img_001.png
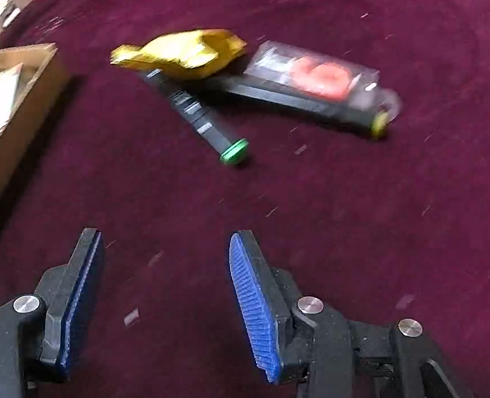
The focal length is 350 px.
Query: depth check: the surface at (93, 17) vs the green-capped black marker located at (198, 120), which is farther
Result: Probably the surface at (93, 17).
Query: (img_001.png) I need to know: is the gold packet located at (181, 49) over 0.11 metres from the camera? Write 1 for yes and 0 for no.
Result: 1
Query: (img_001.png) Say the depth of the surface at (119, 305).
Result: The depth is 0.18 metres.
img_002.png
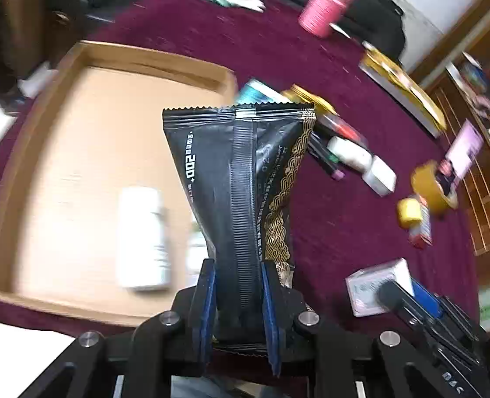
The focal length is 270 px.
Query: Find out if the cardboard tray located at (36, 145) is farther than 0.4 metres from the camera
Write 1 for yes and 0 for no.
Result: 0
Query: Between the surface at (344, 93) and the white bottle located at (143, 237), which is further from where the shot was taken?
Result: It would be the surface at (344, 93).
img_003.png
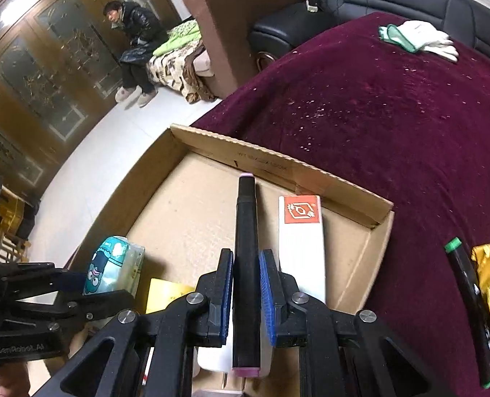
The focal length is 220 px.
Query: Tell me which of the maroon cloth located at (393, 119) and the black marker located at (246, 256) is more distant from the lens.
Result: My answer is the maroon cloth.
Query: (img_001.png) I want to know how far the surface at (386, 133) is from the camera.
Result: The surface at (386, 133) sits about 0.20 metres away.
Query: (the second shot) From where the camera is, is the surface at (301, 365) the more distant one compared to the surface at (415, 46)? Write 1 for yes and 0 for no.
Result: 0
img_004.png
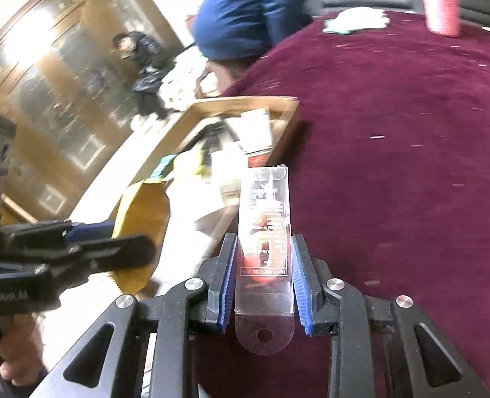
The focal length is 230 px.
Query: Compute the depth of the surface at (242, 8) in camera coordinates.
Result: The depth is 0.60 metres.
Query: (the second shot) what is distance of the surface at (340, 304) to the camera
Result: That's 0.28 metres.
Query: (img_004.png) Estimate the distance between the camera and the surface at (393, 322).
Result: I'd estimate 0.06 metres.
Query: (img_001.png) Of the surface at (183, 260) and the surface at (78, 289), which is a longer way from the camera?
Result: That would be the surface at (183, 260).
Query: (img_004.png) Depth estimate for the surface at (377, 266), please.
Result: The camera is 0.17 metres from the surface at (377, 266).
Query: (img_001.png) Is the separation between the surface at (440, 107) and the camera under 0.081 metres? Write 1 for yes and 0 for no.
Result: 0
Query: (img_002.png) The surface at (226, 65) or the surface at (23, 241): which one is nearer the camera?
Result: The surface at (23, 241), by the look of it.
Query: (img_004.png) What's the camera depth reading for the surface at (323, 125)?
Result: Approximately 0.28 metres.
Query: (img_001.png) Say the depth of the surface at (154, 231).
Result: Depth: 0.20 metres.
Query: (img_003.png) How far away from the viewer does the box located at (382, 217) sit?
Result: 0.12 metres or so.
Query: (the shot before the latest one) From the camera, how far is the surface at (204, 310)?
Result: Roughly 0.07 metres.
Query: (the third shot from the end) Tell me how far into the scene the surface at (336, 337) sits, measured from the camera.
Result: Maybe 0.07 metres.
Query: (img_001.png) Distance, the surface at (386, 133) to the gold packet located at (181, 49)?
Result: That's roughly 0.13 metres.
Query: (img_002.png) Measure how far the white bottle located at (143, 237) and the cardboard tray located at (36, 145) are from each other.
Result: Close to 0.15 metres.
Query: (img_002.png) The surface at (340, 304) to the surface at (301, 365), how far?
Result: Looks like 0.25 metres.
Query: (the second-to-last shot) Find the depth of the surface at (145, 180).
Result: Looks like 0.20 metres.
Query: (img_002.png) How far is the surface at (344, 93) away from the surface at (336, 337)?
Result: Close to 0.54 metres.
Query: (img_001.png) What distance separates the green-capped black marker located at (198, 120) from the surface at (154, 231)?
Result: 0.07 metres
